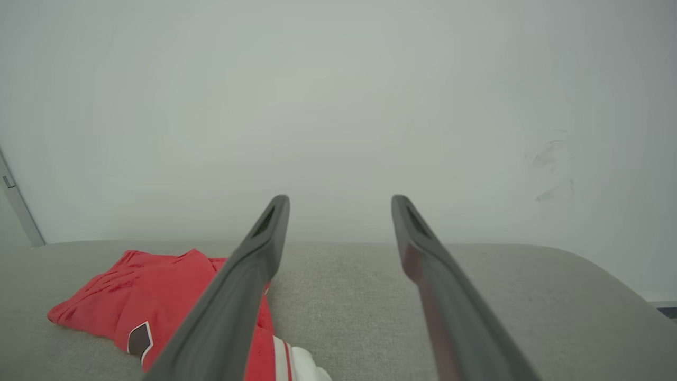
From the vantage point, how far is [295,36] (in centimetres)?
51.6

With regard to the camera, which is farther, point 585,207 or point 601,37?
point 585,207

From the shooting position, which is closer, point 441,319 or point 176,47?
point 441,319

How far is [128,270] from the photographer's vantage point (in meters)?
0.368

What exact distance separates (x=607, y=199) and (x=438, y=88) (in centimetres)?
46.4

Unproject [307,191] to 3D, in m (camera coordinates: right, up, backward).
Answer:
(-0.071, -0.009, -0.613)

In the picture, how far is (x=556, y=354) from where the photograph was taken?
0.238 metres

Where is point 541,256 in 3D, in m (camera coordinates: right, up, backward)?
(0.326, -0.110, -0.401)

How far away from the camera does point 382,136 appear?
1.835 ft

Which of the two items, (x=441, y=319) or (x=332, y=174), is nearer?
(x=441, y=319)

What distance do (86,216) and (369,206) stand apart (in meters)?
0.793

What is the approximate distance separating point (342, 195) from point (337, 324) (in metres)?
0.351

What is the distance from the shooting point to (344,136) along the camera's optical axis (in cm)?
56.6

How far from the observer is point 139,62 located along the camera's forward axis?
1.833 feet

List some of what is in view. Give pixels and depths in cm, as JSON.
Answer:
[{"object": "garment", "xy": [131, 296], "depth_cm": 31.0}]

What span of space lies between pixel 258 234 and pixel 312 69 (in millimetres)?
514

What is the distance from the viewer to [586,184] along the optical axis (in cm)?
54.8

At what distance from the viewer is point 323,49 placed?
519 millimetres
